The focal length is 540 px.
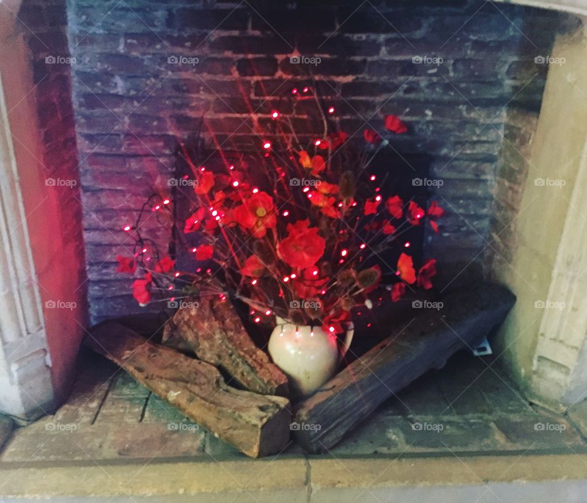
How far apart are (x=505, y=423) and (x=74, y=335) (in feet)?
5.16

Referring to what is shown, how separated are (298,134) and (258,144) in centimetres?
16

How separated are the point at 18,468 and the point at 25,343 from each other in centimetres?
37

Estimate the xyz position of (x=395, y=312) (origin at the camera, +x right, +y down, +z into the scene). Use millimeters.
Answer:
(413, 247, 2191)

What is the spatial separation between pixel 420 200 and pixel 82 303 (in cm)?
141

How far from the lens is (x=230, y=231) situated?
6.31 ft

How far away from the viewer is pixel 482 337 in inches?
83.0

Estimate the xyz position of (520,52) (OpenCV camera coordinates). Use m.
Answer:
(0.83, -0.72, 1.98)

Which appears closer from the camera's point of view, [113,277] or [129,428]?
[129,428]

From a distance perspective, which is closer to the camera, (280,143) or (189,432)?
(189,432)

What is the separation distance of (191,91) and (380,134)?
0.74m

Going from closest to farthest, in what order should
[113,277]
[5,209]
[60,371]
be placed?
[5,209] < [60,371] < [113,277]

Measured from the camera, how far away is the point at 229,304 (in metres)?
2.01

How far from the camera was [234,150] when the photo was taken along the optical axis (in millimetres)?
2094

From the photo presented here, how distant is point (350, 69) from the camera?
202cm

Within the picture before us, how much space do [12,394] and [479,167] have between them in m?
1.88

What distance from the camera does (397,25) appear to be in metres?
1.96

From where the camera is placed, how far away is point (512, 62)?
79.4 inches

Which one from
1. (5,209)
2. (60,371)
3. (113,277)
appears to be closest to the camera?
(5,209)

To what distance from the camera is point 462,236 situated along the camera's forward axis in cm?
229

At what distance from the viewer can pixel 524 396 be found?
1.94m

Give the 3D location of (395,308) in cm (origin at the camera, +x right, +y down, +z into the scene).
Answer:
(41, 23, 219)

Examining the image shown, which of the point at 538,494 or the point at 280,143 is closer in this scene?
the point at 538,494
